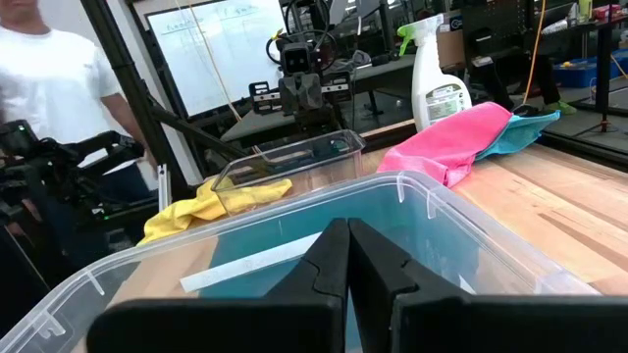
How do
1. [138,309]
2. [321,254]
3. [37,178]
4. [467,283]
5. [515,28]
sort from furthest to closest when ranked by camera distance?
[515,28] > [37,178] > [467,283] > [321,254] > [138,309]

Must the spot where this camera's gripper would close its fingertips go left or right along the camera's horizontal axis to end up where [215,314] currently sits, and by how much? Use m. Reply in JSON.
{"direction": "left", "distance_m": 0.022}

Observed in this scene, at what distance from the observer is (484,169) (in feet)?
1.740

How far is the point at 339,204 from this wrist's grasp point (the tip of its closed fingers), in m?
0.124

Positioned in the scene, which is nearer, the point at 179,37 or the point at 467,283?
the point at 467,283

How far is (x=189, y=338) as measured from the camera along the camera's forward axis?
0.118 feet

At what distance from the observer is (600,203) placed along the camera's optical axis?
0.371 metres

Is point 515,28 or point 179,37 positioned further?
point 179,37

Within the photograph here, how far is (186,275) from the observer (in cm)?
22.8

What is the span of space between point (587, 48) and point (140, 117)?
4.504m

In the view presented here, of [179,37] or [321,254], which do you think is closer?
[321,254]

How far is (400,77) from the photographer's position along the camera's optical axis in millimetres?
1093

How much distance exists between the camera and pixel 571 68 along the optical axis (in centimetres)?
339.0

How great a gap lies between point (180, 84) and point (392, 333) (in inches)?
135.15

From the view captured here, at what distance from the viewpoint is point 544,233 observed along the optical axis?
352 mm

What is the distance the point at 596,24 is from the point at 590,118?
2.766ft

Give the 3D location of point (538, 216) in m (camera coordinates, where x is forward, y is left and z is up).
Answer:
(0.382, -0.265, -0.047)

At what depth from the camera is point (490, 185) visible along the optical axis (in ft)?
1.561

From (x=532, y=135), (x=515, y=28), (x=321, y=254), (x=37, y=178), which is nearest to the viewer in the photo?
(x=321, y=254)

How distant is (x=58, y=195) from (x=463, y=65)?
2.543m

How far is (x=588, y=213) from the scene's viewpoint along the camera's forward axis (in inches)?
14.29

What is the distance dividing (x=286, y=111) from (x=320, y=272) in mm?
516

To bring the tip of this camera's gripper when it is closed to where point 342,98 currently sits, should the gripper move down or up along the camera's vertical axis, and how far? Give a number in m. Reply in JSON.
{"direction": "up", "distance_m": 0.163}

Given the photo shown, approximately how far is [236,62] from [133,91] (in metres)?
2.686

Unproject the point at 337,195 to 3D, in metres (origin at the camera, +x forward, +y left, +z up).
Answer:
(0.234, -0.013, -0.013)

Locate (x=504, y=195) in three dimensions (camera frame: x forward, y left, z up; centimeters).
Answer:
(44.1, -25.8, -2.5)

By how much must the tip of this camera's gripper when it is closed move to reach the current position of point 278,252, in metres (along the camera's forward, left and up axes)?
(0.113, 0.039, -0.034)
